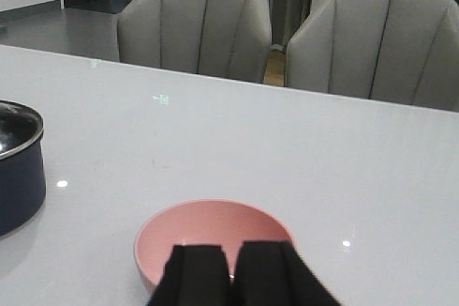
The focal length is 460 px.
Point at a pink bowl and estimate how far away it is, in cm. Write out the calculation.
Position in the image: (216, 222)
Edges: (135, 253), (281, 223)
Span in pixels = sqrt((281 - 135)^2 + (253 - 223)^2) = 149 px
Physical span ≈ 13.2 cm
Depth = focal length * physical span / span in pixels = 460 * 13.2 / 149 = 40.8 cm
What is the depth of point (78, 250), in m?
0.46
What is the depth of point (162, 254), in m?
0.41
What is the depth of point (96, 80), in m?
0.92
